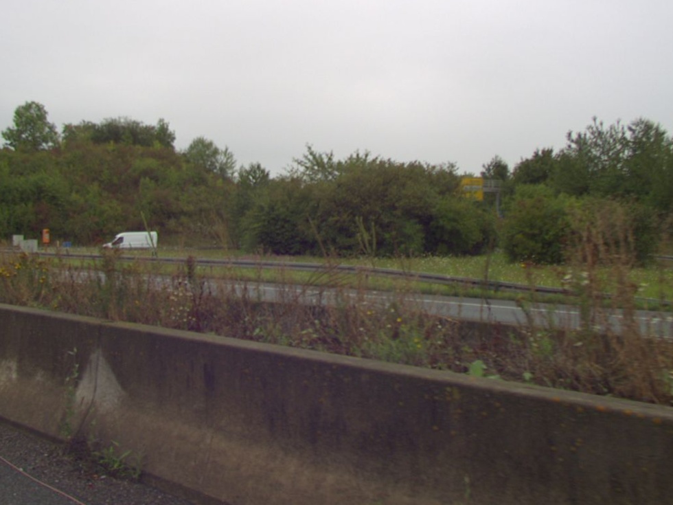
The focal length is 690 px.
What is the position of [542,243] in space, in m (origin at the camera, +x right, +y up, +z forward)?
(10.38, 0.49, 35.08)

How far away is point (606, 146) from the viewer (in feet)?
238

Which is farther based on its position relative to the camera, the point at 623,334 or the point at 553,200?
the point at 553,200

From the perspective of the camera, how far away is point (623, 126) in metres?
73.9

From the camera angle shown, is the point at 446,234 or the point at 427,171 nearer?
the point at 446,234

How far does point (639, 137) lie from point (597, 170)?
617cm

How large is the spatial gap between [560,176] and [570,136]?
4492 mm

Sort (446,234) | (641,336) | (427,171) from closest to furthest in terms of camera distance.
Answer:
(641,336), (446,234), (427,171)

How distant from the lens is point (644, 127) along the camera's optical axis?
6769 centimetres

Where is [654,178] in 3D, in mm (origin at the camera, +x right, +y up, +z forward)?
(26421, 6022, 59092)

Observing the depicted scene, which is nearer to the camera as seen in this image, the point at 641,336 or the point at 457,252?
the point at 641,336

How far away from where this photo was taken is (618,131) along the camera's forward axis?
245 feet

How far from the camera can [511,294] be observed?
71.1 feet

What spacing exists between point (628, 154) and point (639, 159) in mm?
4440

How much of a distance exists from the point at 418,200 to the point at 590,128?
38.7 metres

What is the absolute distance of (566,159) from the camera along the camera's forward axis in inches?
3053

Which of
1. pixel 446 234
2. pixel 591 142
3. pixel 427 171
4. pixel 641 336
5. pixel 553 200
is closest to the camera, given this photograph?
pixel 641 336

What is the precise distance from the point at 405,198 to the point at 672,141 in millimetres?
40641

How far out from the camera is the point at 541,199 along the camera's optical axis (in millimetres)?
35484

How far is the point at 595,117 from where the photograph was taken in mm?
72921

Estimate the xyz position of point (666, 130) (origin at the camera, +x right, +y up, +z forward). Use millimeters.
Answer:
(31239, 11157, 67196)

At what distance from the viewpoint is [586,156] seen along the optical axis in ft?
247

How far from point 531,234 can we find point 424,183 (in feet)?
33.1
